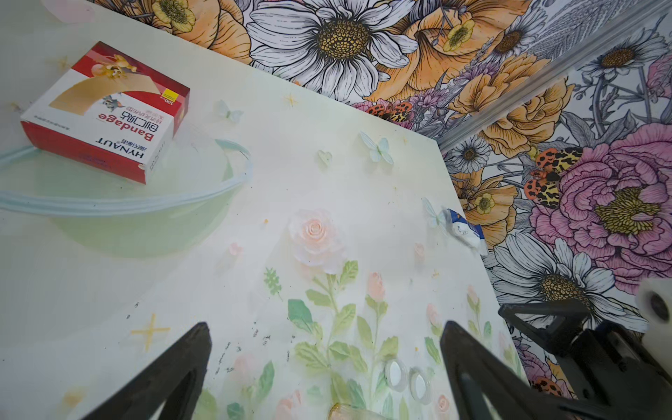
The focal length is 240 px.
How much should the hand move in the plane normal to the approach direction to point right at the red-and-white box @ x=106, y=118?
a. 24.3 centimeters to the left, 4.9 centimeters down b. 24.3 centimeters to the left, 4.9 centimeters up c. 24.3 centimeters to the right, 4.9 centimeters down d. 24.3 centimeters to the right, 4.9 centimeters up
b
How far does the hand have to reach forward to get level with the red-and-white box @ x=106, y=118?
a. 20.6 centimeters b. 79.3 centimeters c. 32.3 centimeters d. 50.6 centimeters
a
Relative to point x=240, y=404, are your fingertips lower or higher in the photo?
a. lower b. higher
b
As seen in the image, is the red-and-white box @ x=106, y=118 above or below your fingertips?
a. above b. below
a
